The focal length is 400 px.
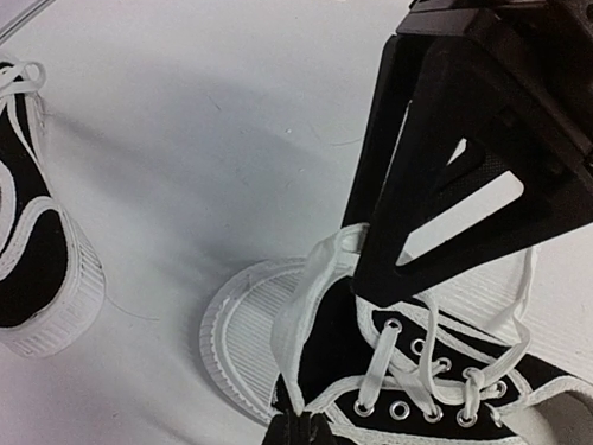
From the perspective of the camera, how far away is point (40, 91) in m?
0.269

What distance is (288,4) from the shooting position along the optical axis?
1.146ft

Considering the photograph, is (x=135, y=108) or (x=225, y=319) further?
(x=135, y=108)

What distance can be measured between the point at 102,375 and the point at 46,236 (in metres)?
0.083

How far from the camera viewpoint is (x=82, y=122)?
0.261 m

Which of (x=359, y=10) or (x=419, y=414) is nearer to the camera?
(x=419, y=414)

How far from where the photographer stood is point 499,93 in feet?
0.250

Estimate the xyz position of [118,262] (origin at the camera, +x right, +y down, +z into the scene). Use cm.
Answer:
(-10.5, 2.4, 22.2)

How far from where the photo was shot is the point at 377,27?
35.1 centimetres

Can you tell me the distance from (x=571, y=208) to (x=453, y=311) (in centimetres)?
16.1

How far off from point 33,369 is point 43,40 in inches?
11.16

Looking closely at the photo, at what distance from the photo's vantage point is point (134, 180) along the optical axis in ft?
0.810

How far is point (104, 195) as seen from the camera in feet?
0.785

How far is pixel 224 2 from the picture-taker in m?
0.339

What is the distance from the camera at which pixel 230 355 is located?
0.173 metres

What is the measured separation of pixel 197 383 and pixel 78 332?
69 millimetres

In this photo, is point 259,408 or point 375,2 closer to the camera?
point 259,408

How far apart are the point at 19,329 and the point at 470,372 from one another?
20.6 centimetres

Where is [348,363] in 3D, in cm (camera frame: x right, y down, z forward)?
(2.3, 6.4, 17.4)

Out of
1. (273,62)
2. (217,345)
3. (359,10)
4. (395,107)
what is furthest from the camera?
(359,10)

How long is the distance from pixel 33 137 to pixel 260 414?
208mm

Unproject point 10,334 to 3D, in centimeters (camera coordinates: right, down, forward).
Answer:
(-13.6, 5.3, 15.4)

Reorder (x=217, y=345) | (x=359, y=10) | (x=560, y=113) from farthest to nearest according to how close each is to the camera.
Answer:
(x=359, y=10) → (x=217, y=345) → (x=560, y=113)
